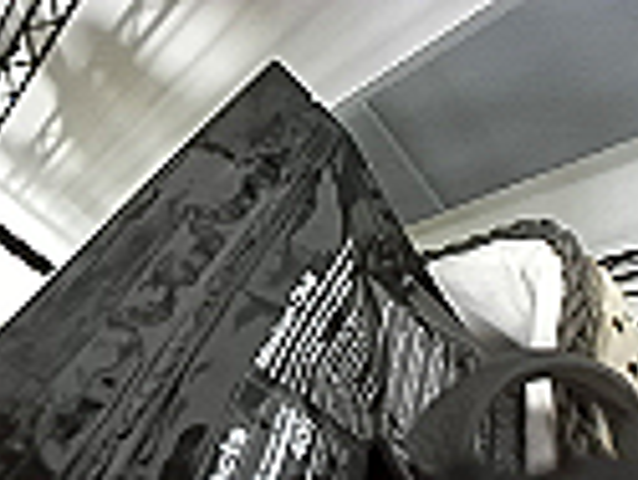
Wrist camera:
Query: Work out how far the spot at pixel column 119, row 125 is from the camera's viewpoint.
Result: 0.501 m
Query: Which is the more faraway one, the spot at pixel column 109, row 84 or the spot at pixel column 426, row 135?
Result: the spot at pixel column 109, row 84
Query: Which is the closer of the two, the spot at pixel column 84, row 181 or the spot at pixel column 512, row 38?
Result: the spot at pixel column 512, row 38
